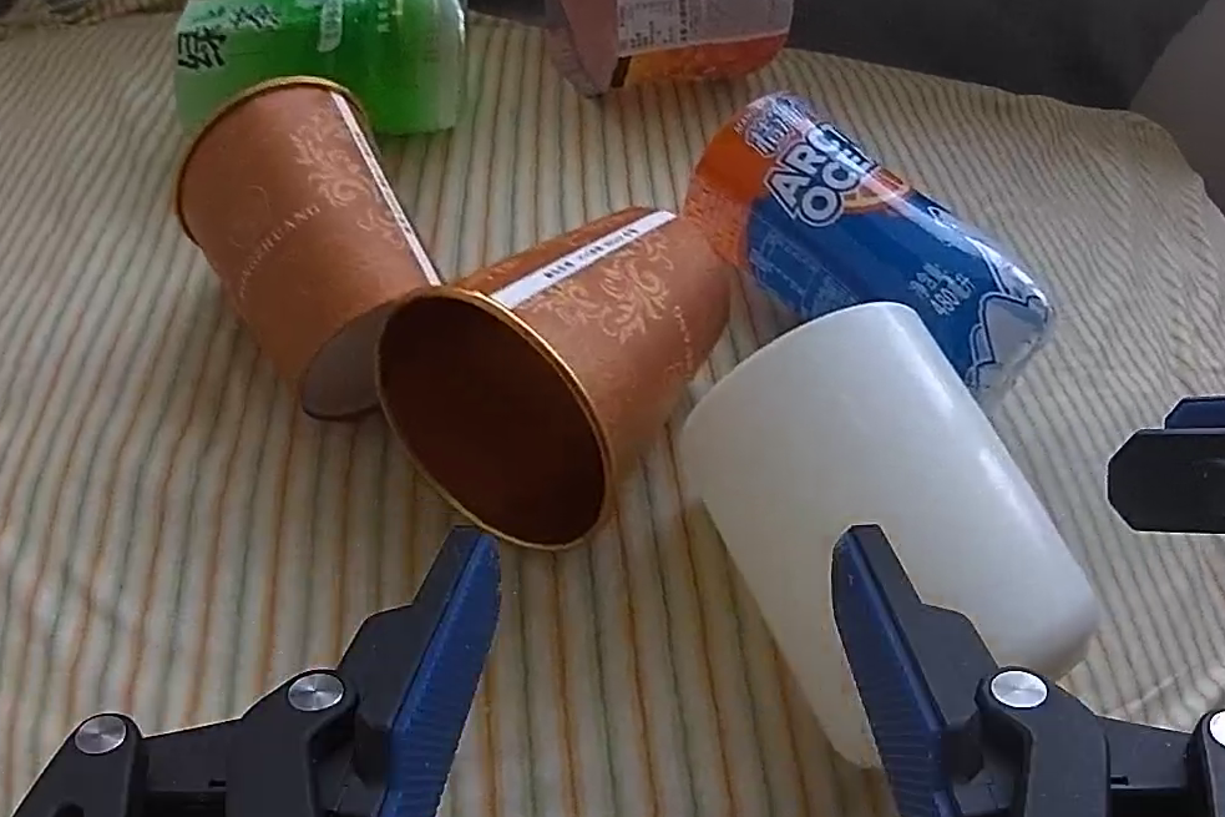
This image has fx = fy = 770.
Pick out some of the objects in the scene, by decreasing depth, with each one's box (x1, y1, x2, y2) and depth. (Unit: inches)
blue and orange can: [684, 92, 1052, 399]; 9.6 in
brown paper cup: [379, 208, 730, 549]; 8.2 in
brown paper cup: [176, 79, 439, 418]; 7.2 in
white plastic cup: [680, 302, 1098, 768]; 6.4 in

